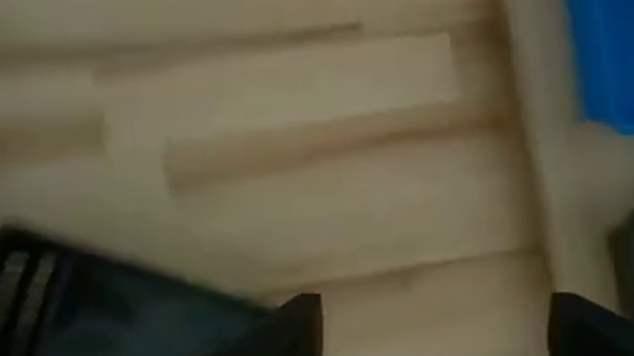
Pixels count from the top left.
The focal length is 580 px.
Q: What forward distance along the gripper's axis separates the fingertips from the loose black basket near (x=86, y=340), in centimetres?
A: 17.2cm
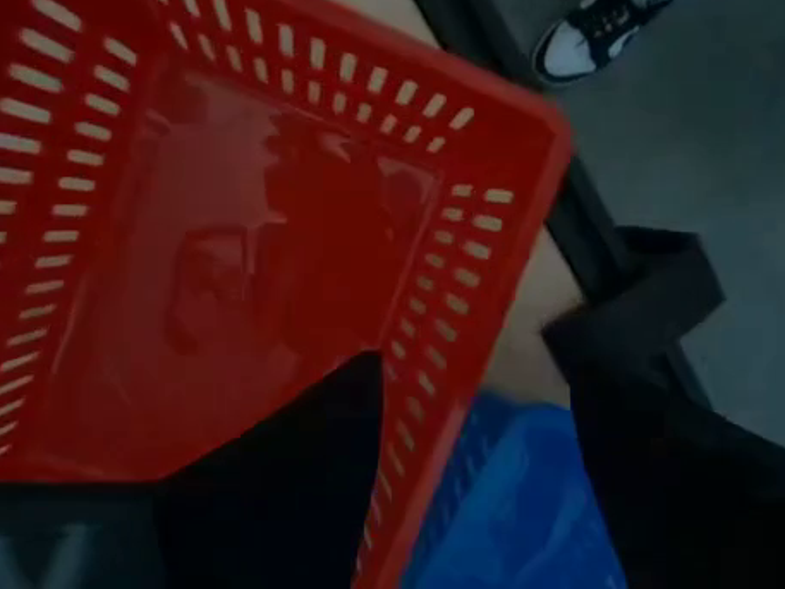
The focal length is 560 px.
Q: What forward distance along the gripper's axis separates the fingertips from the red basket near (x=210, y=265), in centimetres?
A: 5.9cm
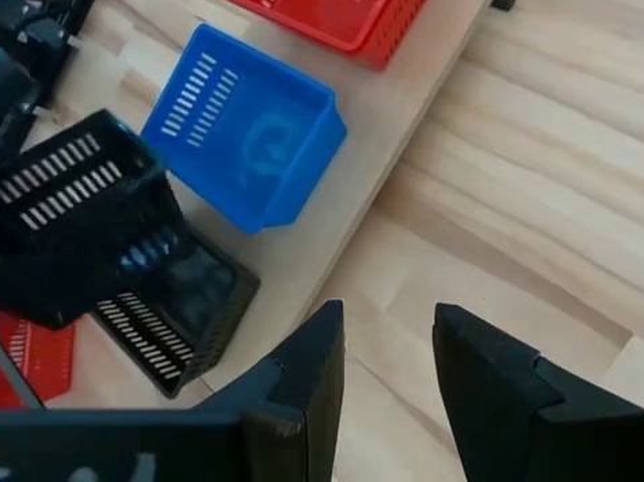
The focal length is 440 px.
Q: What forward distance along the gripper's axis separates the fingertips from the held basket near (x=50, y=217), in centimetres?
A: 17.7cm
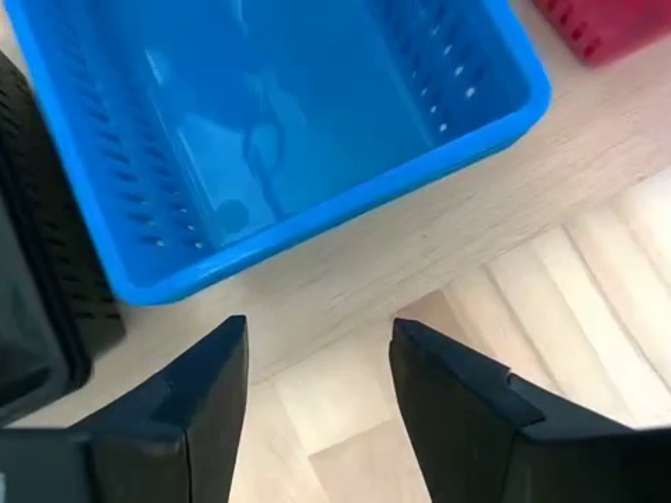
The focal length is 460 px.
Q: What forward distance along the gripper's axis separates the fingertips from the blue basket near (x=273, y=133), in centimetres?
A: 9.6cm
